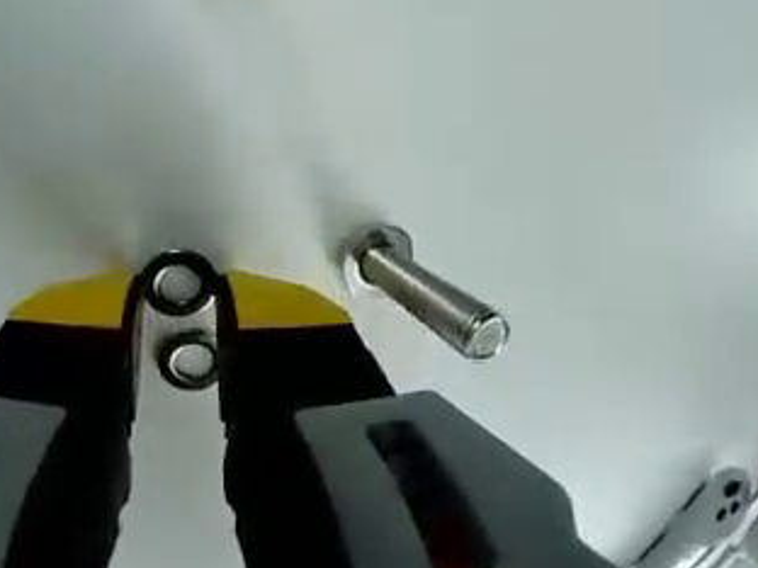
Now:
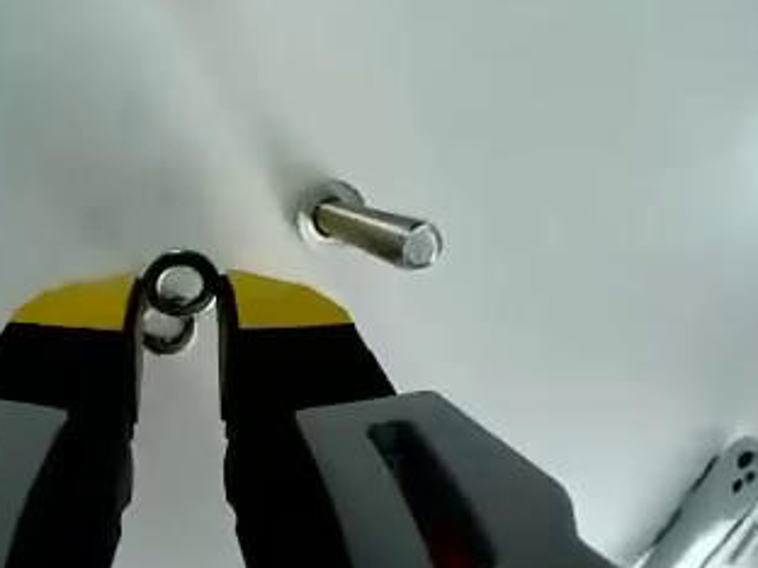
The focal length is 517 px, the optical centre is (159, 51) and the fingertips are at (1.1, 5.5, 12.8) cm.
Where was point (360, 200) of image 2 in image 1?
[410, 248]
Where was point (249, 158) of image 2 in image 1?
[293, 193]
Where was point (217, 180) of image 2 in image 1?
[252, 203]
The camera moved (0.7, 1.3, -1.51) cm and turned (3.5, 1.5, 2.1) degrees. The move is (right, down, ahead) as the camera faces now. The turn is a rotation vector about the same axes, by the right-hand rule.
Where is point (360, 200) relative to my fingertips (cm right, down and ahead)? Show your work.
Match in image 1: (410, 248)
Lens distortion: too large to triangulate
Estimated depth ≈ 13.5 cm
Right of the camera ≈ 5.7 cm
Down from the camera ≈ 4.2 cm
From the fingertips = (right, down, depth) − fingertips = (5.7, 4.2, 13.5) − (1.1, 5.5, 12.8) = (4.6, -1.3, 0.7) cm
Would closing now pinch that exact spot? maybe
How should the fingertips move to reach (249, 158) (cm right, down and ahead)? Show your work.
Match in image 1: (293, 193)
Lens distortion: small
With the camera's turn undone = (293, 193) rotated by (-3.5, -1.5, -2.1) degrees = (287, 222)
Parallax in y = 222 − 158 = 64 px
Pixels from centre = 222 − 51 = 171 px
Depth = (focal length × move down − pixels from centre × move ahead) ÷ parallax = (517 × 1.3 − 171 × (-1.51)) ÷ 64 = (672.1 − (-258.21)) ÷ 64 = 930.31 ÷ 64 = 14.5 cm
Right of the camera = (x − centre x) × depth ÷ focal length = (249 − 159) × 14.5 ÷ 517 = 2.5 cm
Down from the camera = (y − centre y) × depth ÷ focal length = (158 − 51) × 14.5 ÷ 517 = 3.0 cm
From the fingertips = (right, down, depth) − fingertips = (2.5, 3.0, 14.5) − (1.1, 5.5, 12.8) = (1.4, -2.5, 1.7) cm
Would closing now pinch that exact spot? no
